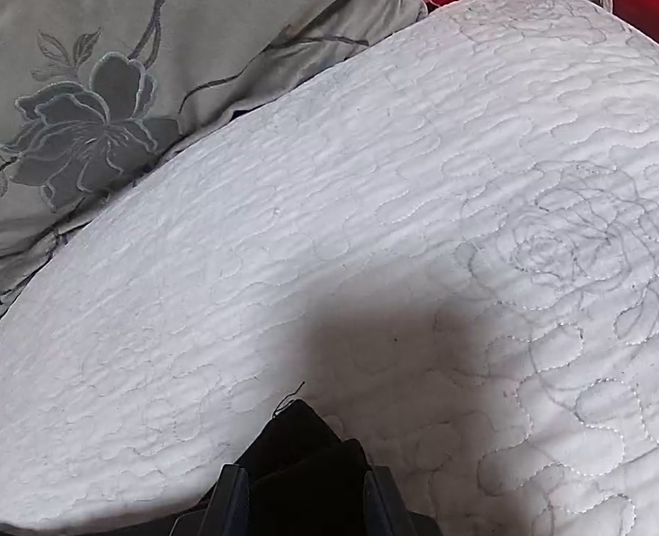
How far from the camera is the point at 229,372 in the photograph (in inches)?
7.70

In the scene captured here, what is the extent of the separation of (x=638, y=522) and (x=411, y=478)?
8.3 centimetres

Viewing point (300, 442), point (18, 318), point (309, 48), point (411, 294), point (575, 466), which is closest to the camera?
point (575, 466)

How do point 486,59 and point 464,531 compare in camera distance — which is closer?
point 464,531

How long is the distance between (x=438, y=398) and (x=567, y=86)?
0.184m

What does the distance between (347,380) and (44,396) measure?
240 mm

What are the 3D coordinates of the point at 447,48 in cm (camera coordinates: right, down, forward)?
(8.1, -15.5, 26.6)

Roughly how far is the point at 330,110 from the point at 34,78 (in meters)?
0.230

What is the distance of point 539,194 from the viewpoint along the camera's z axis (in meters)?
0.173

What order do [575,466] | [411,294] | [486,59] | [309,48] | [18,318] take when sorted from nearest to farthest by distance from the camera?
[575,466], [411,294], [486,59], [309,48], [18,318]

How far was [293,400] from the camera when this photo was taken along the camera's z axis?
17.3 centimetres

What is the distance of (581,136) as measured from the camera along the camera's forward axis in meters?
0.180

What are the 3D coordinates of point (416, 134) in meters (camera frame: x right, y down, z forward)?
(0.047, -0.074, 0.228)

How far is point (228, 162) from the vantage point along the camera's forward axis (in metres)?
0.302

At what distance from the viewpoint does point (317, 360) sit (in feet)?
0.585

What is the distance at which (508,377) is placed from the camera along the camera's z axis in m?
0.140

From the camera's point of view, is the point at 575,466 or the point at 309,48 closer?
the point at 575,466

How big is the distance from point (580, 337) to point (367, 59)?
253 millimetres

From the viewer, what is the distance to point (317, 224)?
0.730 ft

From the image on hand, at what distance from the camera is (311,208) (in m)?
0.232

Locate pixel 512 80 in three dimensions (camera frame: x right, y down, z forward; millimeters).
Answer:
(104, -113, 220)

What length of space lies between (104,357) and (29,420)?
0.322ft

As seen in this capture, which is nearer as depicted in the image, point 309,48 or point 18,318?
point 309,48
